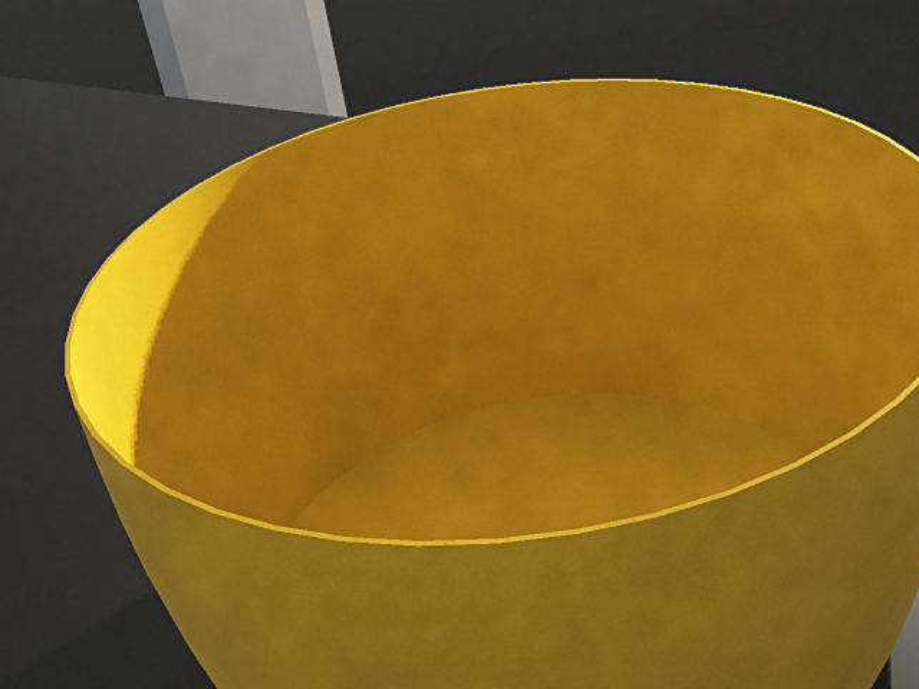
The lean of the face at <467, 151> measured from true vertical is 2 degrees.
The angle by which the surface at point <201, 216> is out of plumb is 0 degrees.
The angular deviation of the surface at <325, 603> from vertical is 1 degree.
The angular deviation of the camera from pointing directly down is 58 degrees.
